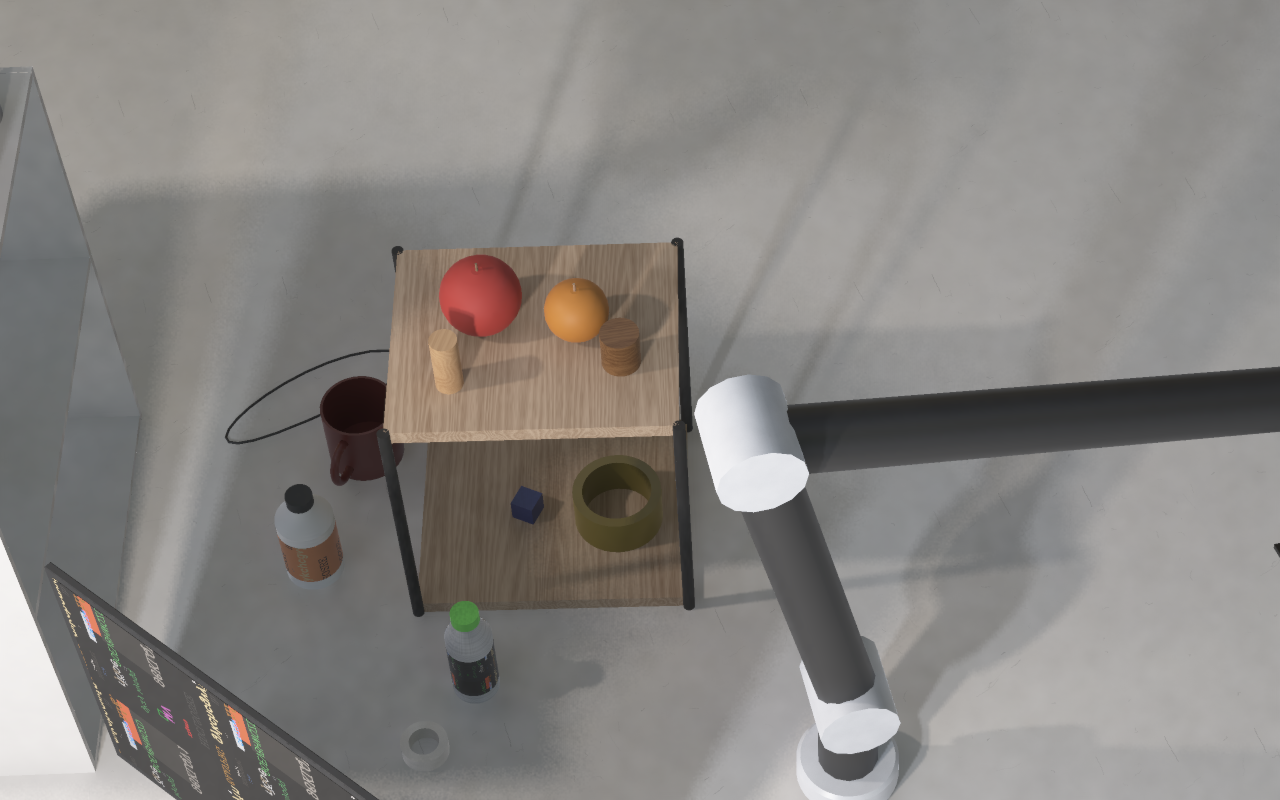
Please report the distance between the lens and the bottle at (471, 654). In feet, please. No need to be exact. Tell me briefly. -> 9 ft.
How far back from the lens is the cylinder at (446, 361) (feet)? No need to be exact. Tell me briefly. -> Depth: 9 ft.
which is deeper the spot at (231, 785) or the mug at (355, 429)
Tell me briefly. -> The more distant is the mug at (355, 429).
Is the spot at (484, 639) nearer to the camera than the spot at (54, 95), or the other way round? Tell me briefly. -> the spot at (484, 639)
